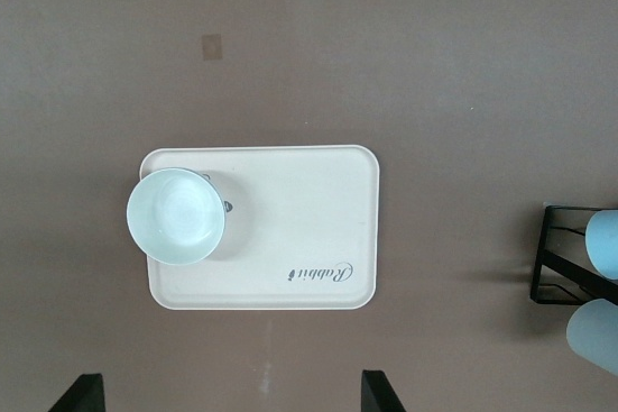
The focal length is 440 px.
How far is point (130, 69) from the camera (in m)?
0.544
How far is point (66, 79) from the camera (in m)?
0.551
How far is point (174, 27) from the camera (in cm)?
53.0
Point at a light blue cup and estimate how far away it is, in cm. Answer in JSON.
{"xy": [177, 210], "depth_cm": 56.3}
